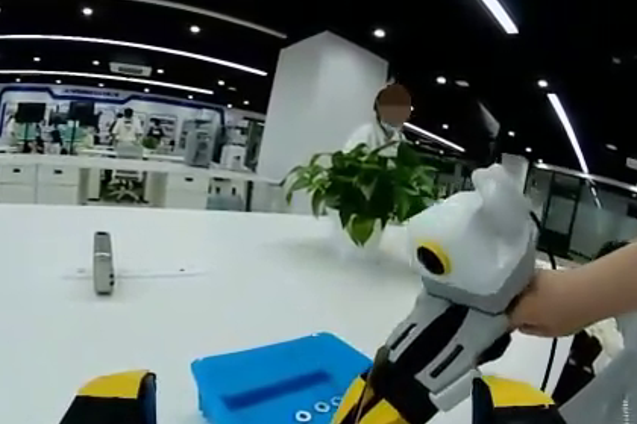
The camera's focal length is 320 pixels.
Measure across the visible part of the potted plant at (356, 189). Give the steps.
Actual size ≈ 31.3 cm
Endpoints: (315, 214), (416, 154)
Apparent size = √((416 − 315)² + (214 − 154)²) = 117 px
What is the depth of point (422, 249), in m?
0.185
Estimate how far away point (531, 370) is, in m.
0.380
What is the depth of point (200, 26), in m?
3.454
